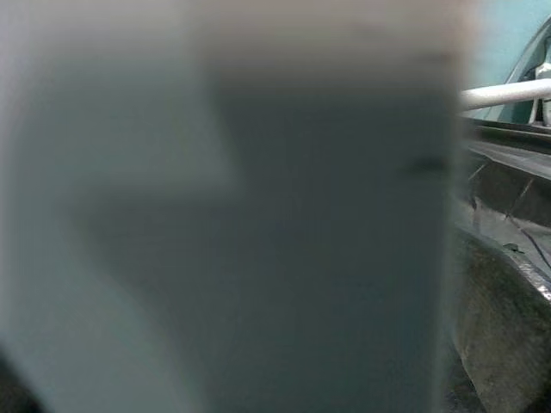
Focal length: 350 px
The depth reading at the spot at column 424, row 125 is 0.103 m.
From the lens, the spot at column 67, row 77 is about 0.090 m away.
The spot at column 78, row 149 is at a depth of 0.096 m.
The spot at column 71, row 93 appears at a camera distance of 0.091 m.
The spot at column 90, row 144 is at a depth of 0.095 m.
